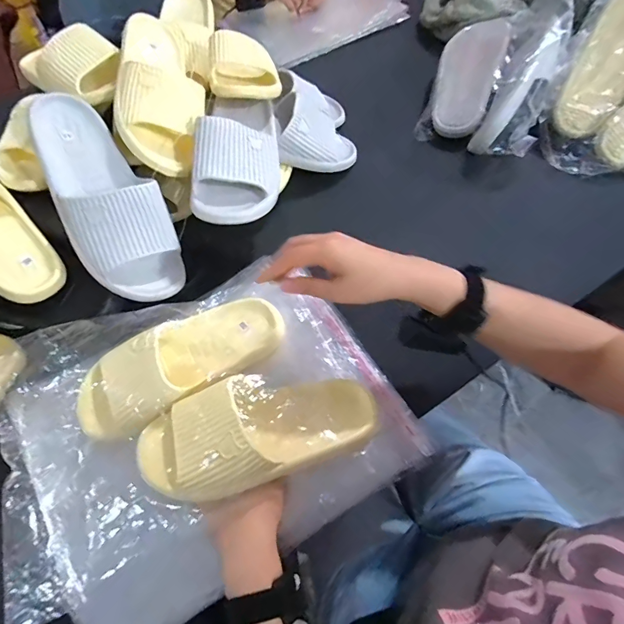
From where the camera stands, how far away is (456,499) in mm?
542

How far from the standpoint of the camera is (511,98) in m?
0.595

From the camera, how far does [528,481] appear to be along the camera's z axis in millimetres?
574

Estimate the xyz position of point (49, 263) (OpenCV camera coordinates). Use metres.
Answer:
(-0.330, -0.061, 0.473)

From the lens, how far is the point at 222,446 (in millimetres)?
361

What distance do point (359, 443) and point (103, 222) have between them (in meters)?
0.391

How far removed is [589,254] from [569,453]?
0.677 m

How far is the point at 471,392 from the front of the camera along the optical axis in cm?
121.0

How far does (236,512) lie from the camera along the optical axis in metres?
0.366

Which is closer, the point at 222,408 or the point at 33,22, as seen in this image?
the point at 222,408

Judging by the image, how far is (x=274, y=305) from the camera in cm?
50.0

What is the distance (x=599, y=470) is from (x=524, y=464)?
0.625ft

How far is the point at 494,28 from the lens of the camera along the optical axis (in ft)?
2.339

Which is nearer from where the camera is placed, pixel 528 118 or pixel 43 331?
pixel 43 331

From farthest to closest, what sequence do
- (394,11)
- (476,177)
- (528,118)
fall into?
(394,11), (476,177), (528,118)

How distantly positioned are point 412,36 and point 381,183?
472 mm

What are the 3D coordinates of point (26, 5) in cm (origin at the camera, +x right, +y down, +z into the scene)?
(-131.1, -140.7, 172.9)

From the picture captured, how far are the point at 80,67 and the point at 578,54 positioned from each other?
77.4 centimetres

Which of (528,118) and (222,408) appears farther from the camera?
(528,118)

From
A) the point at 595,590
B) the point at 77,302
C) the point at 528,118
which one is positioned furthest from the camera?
the point at 528,118

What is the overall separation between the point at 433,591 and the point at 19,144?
0.748 meters

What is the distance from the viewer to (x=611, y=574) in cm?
23.2

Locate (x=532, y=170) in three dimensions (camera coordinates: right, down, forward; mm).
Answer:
(378, -242, 646)
